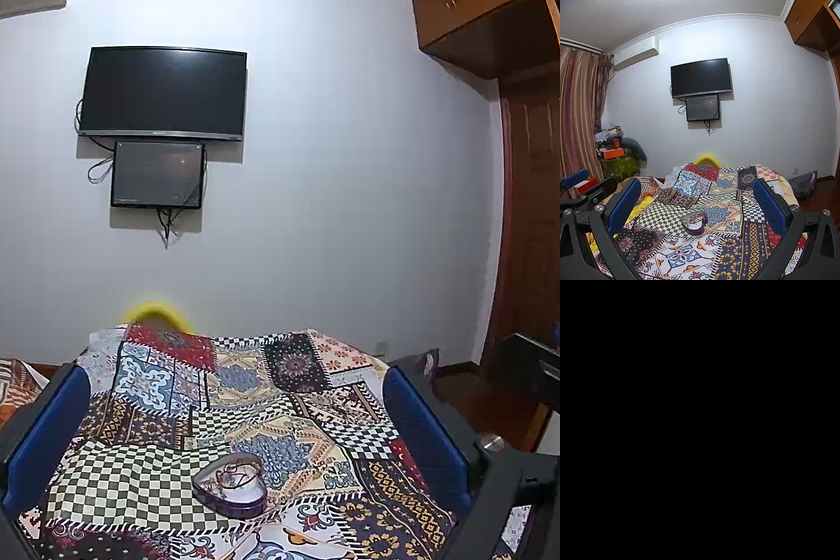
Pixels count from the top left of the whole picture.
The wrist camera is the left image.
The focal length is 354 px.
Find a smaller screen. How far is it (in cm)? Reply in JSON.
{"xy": [158, 175], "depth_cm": 145.6}
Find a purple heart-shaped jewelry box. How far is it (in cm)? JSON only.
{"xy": [230, 484], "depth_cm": 40.8}
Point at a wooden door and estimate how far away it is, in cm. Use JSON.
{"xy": [534, 253], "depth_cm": 153.7}
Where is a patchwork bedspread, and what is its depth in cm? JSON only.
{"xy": [144, 477], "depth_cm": 43.1}
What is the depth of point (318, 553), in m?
0.271
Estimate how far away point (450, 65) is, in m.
1.688
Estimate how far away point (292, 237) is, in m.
1.672
